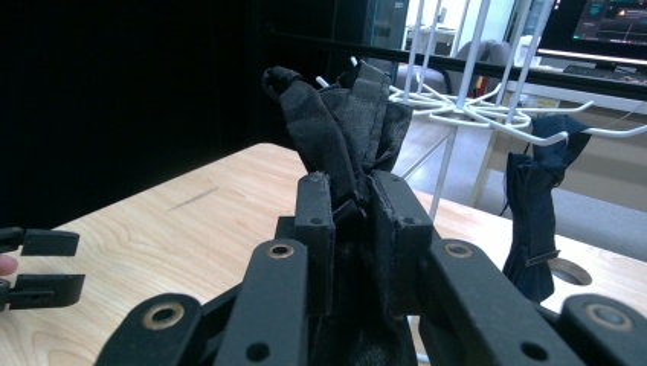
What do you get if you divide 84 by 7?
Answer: Dividing 84 by 7 gives 12.
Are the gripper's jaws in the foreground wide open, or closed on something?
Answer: closed on dark fabric
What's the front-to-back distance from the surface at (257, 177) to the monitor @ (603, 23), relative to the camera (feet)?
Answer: 2.6 feet
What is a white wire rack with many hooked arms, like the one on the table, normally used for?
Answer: hanging things up
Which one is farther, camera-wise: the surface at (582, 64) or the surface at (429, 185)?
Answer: the surface at (429, 185)
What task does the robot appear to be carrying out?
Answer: It seems to be handling a dark fabric item at a white wire rack, perhaps hanging it up or taking it off.
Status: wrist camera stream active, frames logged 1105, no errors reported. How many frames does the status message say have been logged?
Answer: 1105 frames
